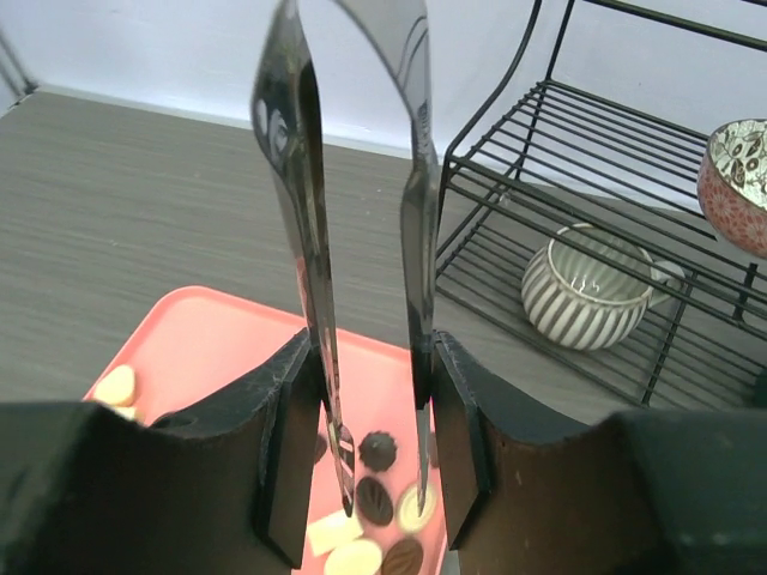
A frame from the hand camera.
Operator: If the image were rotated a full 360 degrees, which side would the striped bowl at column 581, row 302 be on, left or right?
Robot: right
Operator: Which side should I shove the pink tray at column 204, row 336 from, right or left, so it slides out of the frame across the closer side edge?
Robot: right
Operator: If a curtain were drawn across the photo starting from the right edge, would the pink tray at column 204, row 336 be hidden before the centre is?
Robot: no
